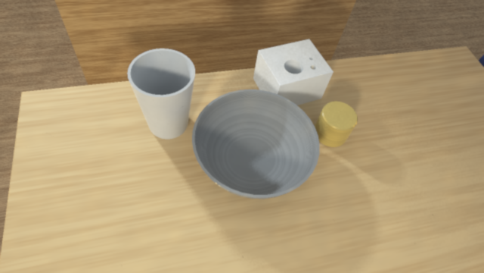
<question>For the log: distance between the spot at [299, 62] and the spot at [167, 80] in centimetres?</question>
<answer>17.5 centimetres.</answer>
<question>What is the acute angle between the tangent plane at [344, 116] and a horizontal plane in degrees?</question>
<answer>0 deg.</answer>
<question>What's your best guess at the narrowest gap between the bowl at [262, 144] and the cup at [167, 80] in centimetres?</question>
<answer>1.5 centimetres.</answer>
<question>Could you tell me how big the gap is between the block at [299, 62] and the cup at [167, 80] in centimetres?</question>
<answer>10.8 centimetres.</answer>
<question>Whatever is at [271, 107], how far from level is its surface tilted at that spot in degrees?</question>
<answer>62 deg.</answer>
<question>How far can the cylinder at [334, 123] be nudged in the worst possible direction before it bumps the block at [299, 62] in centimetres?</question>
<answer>3.5 centimetres.</answer>
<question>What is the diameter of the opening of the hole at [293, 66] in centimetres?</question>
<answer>2.6 centimetres.</answer>
